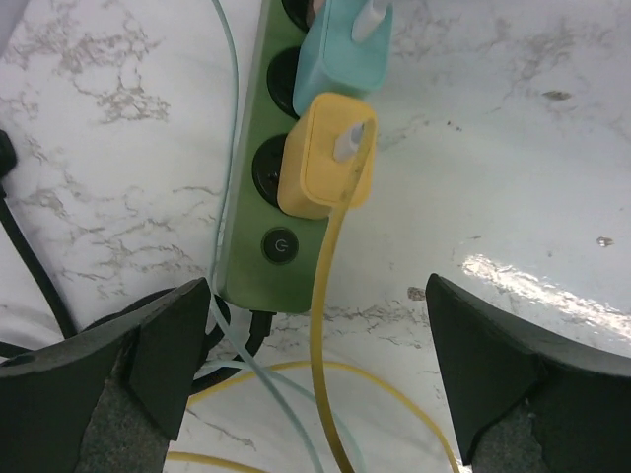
> How far sideways must you move the gripper to be aligned with the yellow plug near (330,158)? (in inches) Tell me briefly.
For the yellow plug near (330,158): 0.2 inches right.
> how far is the yellow plug near (330,158) in front of gripper along the direction its pointing
(in inches) Tell me briefly.
Still 1.3 inches.
> Would the teal plug near (345,49) remain out ahead of the end effector after it moves 4 inches forward?
nope
> Exercise: find the lateral displacement from the fingertips to the teal plug near (345,49). (in inches) Tell me briefly.
0.4 inches right.
